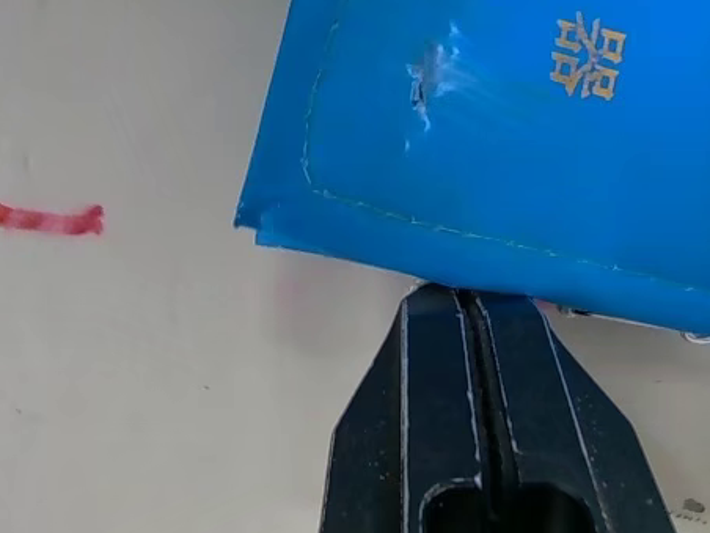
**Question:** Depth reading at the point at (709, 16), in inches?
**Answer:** 3.6

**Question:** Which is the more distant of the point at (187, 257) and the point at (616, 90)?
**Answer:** point at (187, 257)

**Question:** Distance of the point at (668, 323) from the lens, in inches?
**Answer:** 3.5

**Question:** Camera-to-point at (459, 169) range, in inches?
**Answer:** 3.4

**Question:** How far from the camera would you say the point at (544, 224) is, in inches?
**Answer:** 3.5

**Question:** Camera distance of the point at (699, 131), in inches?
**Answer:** 3.6

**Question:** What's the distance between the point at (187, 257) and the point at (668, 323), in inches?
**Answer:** 3.1

